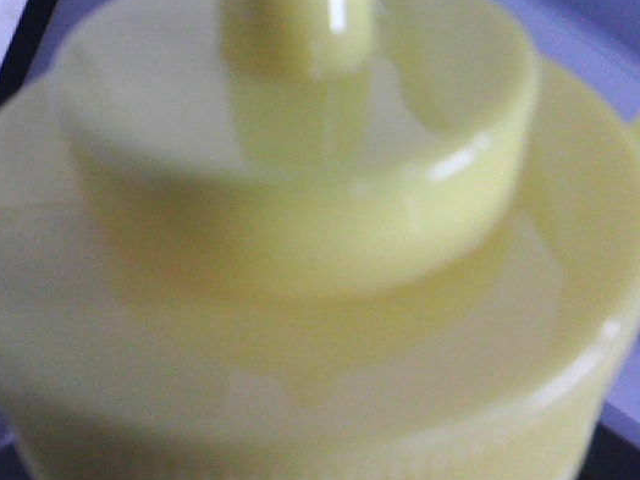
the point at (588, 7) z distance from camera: 33.3 inches
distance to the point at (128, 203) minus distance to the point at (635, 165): -0.9 inches
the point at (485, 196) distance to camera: 2.6 inches
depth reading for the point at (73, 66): 2.8 inches
